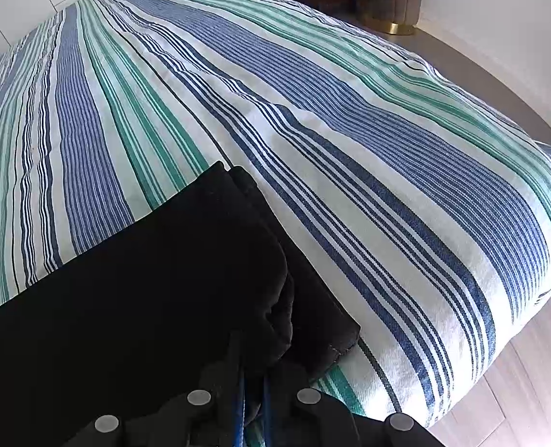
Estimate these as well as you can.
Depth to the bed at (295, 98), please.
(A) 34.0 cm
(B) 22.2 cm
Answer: B
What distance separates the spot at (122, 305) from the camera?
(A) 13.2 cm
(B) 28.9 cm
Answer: A
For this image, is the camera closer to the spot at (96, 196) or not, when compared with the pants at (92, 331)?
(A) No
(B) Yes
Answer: A
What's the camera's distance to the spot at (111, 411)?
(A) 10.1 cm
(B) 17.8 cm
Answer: A
